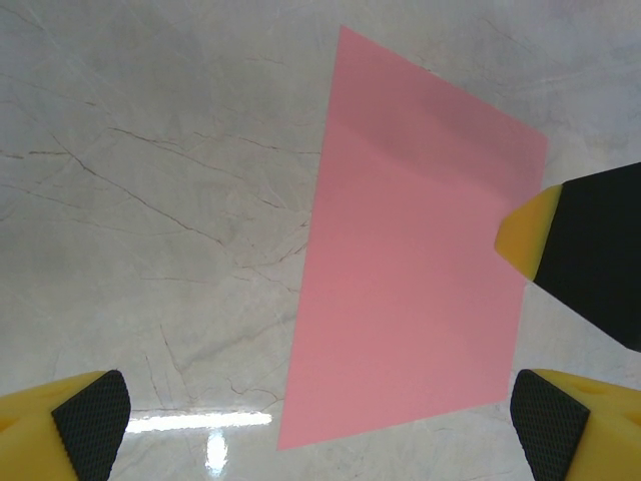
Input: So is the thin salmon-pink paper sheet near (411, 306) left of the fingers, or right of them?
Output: Right!
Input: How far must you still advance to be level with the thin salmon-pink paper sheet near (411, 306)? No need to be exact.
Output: The thin salmon-pink paper sheet near (411, 306) is 12 centimeters ahead.
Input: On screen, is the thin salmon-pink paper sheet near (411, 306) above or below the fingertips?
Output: The thin salmon-pink paper sheet near (411, 306) appears above the fingertips in the camera image.
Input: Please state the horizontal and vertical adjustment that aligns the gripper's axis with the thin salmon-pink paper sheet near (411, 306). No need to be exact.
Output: The alignment correction needed for the thin salmon-pink paper sheet near (411, 306) in gripper coordinates is 5 centimeters to the right and 6 centimeters down.
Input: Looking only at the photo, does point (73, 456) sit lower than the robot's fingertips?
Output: Yes.
